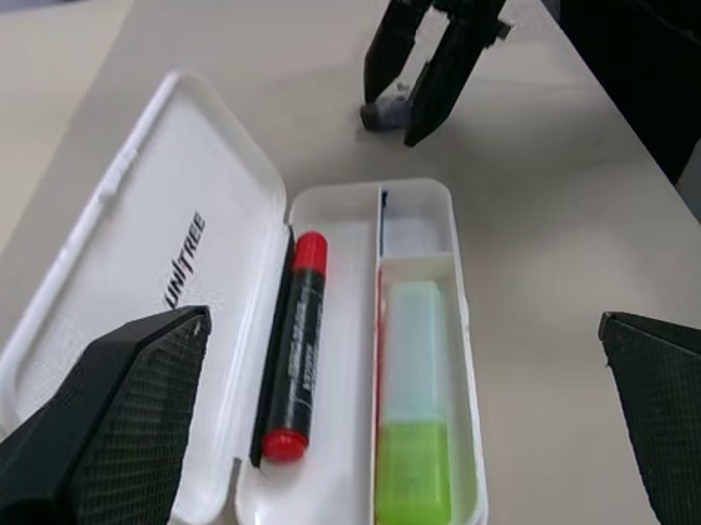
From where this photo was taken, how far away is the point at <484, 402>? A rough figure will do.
~221 millimetres
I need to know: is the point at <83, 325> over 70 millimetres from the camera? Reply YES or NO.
YES
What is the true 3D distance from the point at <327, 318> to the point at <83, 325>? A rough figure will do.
~118 millimetres
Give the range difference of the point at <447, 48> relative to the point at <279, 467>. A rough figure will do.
~100 millimetres
